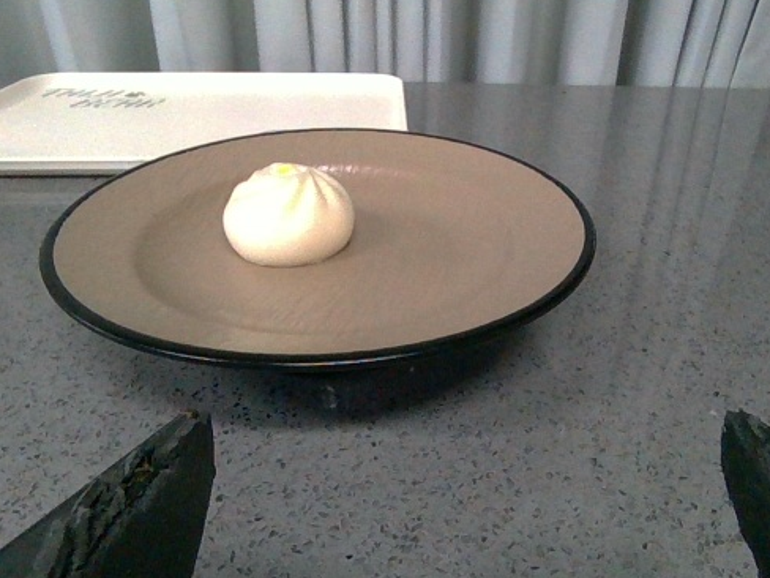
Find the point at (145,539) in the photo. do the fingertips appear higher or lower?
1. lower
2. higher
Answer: 2
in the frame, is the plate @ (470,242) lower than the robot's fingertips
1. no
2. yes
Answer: 1
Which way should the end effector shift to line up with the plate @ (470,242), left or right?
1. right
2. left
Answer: 1
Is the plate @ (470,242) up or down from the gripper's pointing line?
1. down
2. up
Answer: 1
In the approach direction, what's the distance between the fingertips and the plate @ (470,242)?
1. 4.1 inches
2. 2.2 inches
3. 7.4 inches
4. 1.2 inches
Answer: 3
